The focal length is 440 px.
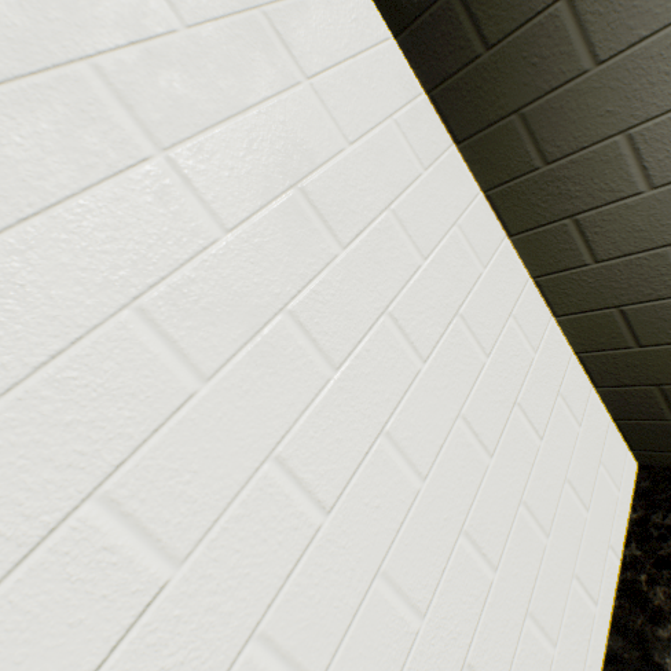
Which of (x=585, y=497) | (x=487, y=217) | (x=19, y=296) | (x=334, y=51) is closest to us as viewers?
(x=19, y=296)

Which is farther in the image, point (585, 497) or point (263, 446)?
point (585, 497)

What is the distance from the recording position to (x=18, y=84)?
62 centimetres

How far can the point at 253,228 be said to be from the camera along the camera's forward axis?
0.81 metres

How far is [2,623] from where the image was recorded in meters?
0.56

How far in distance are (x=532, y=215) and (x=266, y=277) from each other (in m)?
0.87

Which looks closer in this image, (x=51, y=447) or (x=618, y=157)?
(x=51, y=447)

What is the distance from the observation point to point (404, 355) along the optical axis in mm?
1005

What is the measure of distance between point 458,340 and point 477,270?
239 mm

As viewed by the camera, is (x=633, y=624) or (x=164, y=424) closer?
(x=164, y=424)

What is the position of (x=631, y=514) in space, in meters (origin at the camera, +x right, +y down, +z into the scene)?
(1.07, 0.64, 1.56)

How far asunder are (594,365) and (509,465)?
58 cm

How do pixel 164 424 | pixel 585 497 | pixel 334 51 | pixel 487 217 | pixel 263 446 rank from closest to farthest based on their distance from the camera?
pixel 164 424
pixel 263 446
pixel 334 51
pixel 487 217
pixel 585 497

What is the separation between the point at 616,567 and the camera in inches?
57.7

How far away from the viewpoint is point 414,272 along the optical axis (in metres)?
1.06

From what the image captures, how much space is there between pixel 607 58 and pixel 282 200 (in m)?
0.80

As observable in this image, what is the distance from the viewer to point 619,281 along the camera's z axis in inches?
48.4

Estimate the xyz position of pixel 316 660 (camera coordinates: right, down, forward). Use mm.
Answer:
(-27, 540, 789)

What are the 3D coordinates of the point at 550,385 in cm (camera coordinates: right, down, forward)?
(69, 16, 138)

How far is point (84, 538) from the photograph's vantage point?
0.62 meters

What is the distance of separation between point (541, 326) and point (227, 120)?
112cm

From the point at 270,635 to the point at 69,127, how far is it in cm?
84

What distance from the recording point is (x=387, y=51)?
43.9 inches
